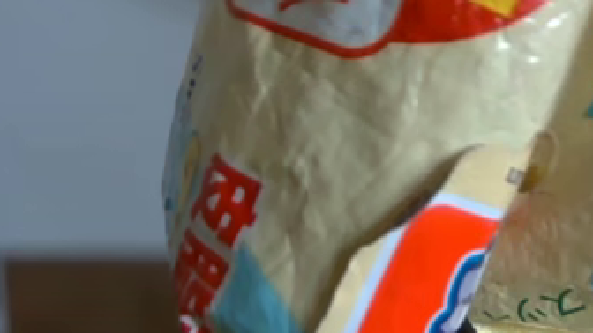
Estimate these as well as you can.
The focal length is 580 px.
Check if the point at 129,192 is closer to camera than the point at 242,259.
no
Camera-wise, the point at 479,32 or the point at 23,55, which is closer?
the point at 479,32
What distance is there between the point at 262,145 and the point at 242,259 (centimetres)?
roughly 1.4 cm
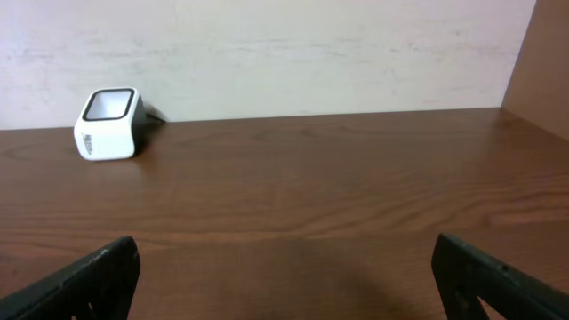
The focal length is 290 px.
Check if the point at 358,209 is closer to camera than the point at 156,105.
yes
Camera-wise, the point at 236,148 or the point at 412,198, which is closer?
the point at 412,198
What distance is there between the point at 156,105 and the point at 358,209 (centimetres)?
roughly 44.4 cm
